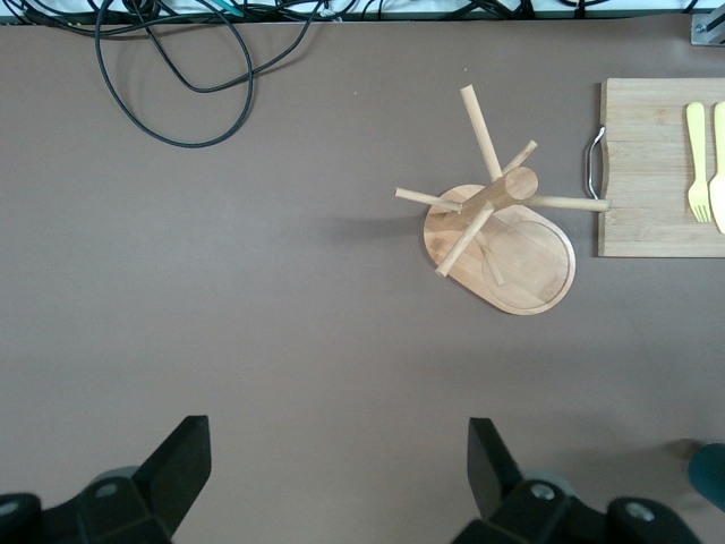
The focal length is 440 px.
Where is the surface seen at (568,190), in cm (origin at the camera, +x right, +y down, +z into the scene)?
(27.9, -11.9, 60.5)

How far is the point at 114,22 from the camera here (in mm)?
610

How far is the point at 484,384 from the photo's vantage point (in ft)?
2.014

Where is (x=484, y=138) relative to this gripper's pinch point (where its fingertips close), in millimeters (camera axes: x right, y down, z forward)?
(103, -170, 179)

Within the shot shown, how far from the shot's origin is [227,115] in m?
0.611

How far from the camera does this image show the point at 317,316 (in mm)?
616

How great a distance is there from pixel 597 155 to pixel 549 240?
0.134 meters

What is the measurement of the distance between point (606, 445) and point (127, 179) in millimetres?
773

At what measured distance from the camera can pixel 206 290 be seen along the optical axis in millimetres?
618

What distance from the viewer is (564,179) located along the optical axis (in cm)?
60.4

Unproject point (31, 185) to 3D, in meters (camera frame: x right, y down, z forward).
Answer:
(-0.476, -0.130, 0.618)

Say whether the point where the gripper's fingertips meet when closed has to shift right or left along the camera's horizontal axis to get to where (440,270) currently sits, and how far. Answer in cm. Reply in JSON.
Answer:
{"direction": "right", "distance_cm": 6.9}

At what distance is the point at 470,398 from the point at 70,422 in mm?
573

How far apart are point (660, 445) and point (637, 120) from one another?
17.75 inches

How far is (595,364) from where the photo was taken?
0.610 meters

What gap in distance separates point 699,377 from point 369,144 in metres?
0.563

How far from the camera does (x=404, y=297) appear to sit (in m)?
0.613

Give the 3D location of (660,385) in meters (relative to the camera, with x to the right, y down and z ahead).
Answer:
(0.413, 0.153, 0.609)

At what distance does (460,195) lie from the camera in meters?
0.597

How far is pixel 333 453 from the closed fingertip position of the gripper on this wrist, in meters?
0.495

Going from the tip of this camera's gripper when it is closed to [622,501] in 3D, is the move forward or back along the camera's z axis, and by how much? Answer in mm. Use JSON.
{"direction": "back", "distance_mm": 63}

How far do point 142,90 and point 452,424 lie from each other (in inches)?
25.24
